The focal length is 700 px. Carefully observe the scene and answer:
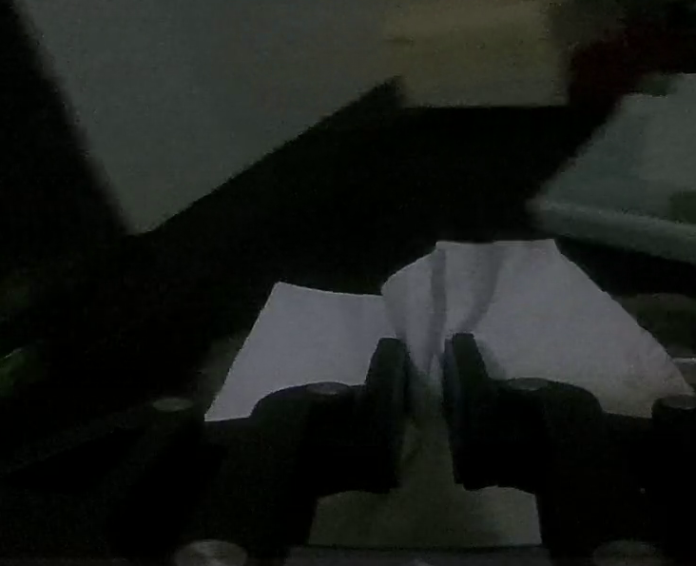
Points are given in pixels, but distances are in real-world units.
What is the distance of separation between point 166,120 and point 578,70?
0.86 metres

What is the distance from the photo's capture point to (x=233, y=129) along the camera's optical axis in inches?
44.38

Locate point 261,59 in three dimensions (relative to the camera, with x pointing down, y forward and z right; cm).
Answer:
(-32.0, 98.5, -12.9)

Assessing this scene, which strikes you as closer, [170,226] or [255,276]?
[255,276]

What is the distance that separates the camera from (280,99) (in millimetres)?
1005

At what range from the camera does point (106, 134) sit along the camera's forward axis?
119.4 cm

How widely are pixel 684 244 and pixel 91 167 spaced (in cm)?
115.8

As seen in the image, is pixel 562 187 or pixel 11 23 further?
pixel 11 23

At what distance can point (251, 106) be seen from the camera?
1067 mm

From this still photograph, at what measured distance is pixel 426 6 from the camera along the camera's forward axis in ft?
1.72

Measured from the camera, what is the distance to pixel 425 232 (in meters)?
0.40

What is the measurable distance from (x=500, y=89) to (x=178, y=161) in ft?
2.65

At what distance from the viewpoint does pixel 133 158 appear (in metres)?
1.21

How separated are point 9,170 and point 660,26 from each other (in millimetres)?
1097

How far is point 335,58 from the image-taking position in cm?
87.0

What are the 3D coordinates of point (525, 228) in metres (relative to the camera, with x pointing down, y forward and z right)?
(-0.028, 0.366, 0.094)

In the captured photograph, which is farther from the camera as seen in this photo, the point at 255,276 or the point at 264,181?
the point at 264,181
